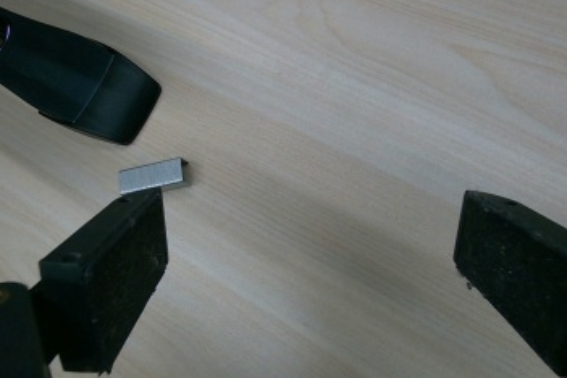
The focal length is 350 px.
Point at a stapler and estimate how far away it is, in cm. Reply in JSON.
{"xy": [88, 89], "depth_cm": 18.3}
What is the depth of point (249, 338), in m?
0.157
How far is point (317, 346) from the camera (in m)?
0.151
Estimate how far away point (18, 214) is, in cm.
19.5
